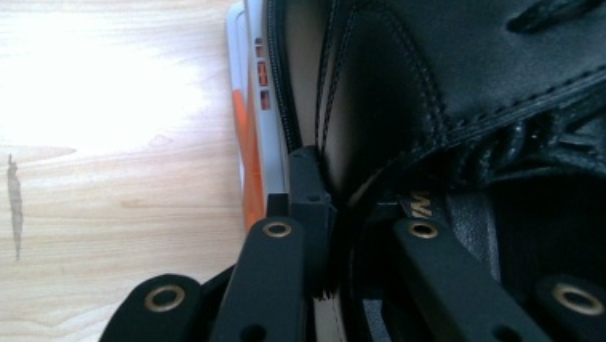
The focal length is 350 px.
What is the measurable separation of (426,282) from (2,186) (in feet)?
1.213

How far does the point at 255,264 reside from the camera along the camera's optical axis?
6.5 cm

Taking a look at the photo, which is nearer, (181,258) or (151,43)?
(151,43)

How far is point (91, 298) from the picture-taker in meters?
0.318

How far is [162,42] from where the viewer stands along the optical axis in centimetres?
31.7

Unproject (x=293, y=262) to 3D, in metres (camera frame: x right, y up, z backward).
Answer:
(-0.002, -0.017, -0.065)

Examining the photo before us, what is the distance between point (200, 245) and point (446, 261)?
30.6 cm

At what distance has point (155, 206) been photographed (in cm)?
32.6

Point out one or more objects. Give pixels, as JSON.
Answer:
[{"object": "shoe", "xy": [472, 82]}]

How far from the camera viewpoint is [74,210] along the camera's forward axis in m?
0.310

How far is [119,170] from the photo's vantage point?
0.316 metres

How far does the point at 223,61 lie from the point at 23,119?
183 mm

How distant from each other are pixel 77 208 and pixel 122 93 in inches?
4.46

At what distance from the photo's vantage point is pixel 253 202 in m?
0.301

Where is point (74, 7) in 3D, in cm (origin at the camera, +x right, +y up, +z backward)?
(-20.2, 14.5, -29.8)

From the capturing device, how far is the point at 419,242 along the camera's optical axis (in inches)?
2.87

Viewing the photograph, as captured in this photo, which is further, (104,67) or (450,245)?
(104,67)
